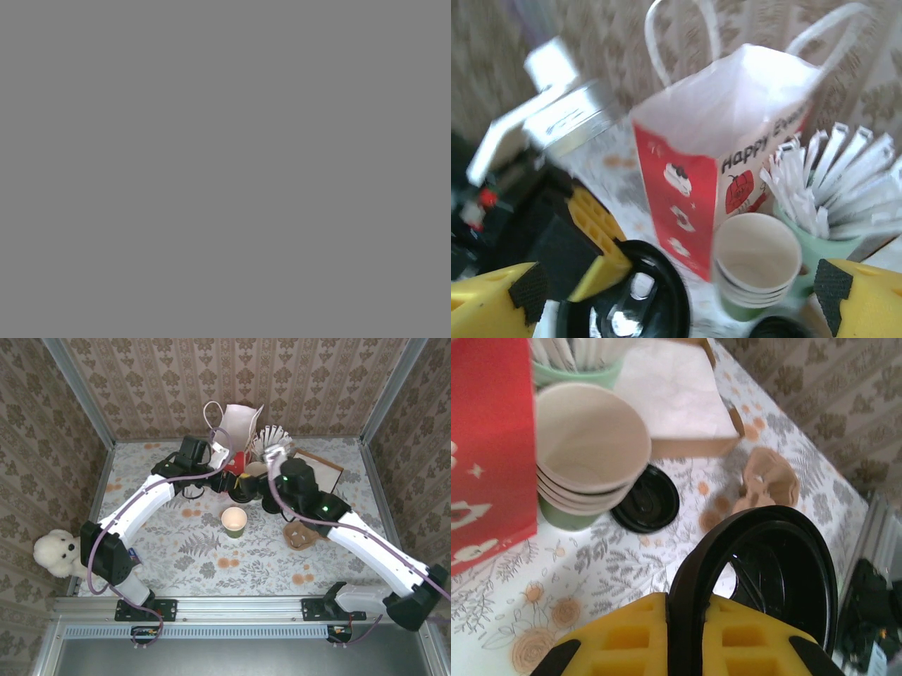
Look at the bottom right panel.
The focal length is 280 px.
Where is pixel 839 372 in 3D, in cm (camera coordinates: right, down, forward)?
(32.4, -27.1, 54.7)

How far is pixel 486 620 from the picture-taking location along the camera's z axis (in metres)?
0.256

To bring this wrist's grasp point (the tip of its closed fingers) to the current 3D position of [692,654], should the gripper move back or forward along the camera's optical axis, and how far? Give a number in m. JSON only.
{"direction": "back", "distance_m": 0.024}

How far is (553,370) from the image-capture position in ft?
0.657

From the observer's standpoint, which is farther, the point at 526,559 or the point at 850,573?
the point at 850,573

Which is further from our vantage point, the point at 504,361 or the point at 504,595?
the point at 504,595

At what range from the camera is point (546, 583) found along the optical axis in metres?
0.287

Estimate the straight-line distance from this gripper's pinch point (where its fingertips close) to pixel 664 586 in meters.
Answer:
0.257

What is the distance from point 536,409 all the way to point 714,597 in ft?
0.581

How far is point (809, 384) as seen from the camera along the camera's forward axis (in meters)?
0.593

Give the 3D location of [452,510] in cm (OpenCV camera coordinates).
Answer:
(-13.3, 0.2, 15.9)

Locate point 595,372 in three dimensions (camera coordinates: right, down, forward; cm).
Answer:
(-6.6, -10.7, 21.6)

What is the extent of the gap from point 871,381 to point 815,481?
0.214 metres

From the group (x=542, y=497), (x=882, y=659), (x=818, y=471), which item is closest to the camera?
(x=542, y=497)

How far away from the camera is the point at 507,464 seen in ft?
0.486

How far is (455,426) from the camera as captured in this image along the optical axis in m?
0.108

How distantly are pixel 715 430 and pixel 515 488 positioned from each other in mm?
299

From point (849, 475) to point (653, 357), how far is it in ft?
1.759

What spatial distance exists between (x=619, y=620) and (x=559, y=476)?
13.3cm

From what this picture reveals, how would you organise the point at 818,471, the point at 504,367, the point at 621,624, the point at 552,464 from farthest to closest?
the point at 818,471 > the point at 552,464 > the point at 504,367 > the point at 621,624

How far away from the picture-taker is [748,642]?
0.071 metres

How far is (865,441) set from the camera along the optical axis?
23.46 inches

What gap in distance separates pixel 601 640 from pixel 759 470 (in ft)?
1.462

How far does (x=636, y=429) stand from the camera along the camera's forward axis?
221 millimetres

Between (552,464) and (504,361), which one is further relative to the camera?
(552,464)

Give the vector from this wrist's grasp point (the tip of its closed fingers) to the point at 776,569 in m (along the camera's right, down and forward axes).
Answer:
(0.045, -0.005, 0.036)

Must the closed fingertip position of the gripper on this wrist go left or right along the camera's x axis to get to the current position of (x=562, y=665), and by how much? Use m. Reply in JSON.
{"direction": "left", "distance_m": 0.025}
